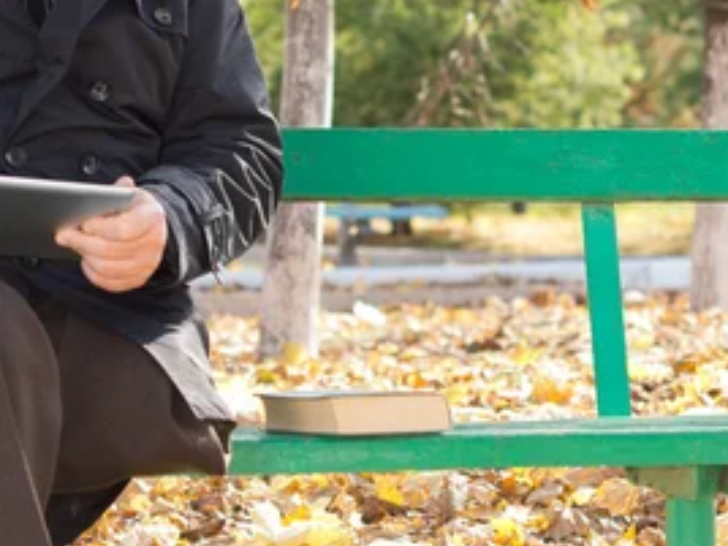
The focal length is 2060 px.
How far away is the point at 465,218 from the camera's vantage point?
26349 mm

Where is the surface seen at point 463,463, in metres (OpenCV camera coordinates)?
(0.14, 0.28, 3.01)

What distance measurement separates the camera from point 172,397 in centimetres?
304

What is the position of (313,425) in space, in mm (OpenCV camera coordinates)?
(-74, 224, 3053)

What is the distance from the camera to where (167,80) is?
3.32 metres

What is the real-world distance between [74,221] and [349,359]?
17.0 ft

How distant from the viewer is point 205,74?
11.0ft

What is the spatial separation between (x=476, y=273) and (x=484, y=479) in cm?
1124

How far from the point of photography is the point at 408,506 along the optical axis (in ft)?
15.3

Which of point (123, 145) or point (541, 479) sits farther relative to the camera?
point (541, 479)

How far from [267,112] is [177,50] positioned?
18 cm

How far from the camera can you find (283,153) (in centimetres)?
376

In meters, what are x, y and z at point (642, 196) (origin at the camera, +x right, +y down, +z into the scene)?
(0.53, -0.14, 3.88)

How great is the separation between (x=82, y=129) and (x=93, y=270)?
393mm

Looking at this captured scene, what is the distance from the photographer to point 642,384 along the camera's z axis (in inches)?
252

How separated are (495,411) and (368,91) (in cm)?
1527

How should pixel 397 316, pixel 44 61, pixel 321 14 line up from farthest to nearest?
pixel 397 316 → pixel 321 14 → pixel 44 61

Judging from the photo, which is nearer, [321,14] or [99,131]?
[99,131]

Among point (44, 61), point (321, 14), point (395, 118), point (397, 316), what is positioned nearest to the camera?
point (44, 61)

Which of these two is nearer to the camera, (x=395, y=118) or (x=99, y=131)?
(x=99, y=131)

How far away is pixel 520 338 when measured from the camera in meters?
8.94

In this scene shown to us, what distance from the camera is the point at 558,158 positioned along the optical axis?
3.83 metres

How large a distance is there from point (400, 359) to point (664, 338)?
1.24 m
